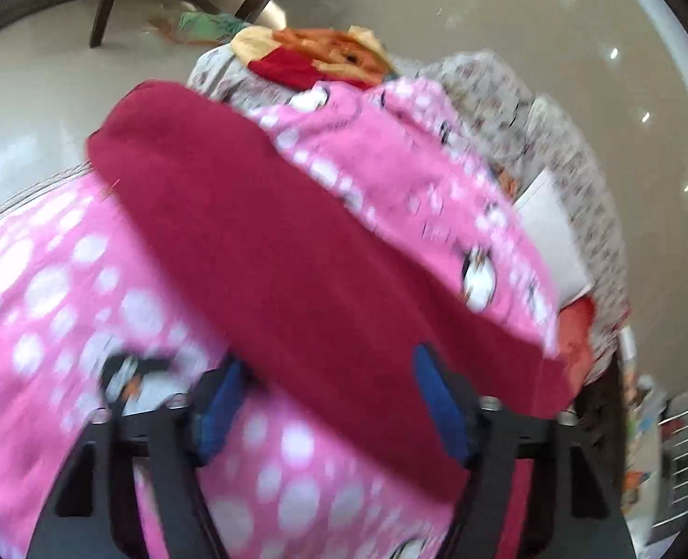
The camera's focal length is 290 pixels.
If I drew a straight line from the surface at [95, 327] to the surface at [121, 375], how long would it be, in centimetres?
1.7
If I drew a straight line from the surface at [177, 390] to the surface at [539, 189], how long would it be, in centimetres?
86.4
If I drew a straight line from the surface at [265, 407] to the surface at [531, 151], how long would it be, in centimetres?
89.6
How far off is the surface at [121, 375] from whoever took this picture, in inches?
2.4
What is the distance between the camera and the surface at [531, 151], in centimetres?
64.0
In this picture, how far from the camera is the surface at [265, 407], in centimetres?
8.1
